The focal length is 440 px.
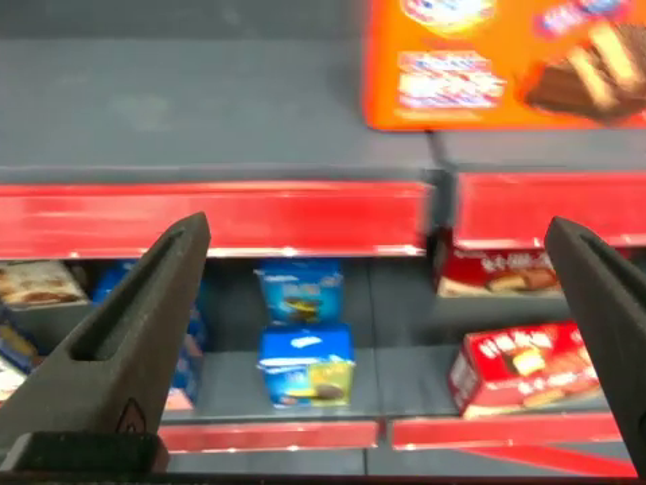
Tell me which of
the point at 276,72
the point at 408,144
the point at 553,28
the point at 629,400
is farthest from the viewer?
the point at 276,72

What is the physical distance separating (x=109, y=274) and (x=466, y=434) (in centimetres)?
49.8

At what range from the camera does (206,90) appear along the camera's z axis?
278mm

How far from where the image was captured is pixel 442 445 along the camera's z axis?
0.553 m

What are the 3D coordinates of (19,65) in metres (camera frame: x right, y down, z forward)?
(-0.203, -0.119, 0.304)

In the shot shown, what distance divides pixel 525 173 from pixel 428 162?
0.053 m

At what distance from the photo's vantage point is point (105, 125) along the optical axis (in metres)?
0.258

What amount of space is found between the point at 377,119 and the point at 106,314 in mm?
190

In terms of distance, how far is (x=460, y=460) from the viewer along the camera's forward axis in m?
0.657

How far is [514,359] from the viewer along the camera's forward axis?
0.476 metres

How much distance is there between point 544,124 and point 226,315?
0.529m

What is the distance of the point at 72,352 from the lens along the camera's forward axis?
0.079 meters

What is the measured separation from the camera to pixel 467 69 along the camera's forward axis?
0.717 feet

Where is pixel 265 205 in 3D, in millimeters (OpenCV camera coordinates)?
(-29, -19, 232)

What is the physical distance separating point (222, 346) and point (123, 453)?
59.4 centimetres

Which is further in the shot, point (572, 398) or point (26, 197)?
point (572, 398)

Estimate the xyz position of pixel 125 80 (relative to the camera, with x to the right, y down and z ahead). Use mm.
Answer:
(-127, -105, 289)

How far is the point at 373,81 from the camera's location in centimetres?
22.8

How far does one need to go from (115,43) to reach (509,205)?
0.955 ft

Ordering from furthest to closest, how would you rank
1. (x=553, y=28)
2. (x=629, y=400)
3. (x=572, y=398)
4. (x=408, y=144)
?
(x=572, y=398) > (x=408, y=144) > (x=553, y=28) > (x=629, y=400)

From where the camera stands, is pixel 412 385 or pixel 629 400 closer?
pixel 629 400

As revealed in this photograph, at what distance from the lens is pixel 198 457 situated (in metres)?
0.619
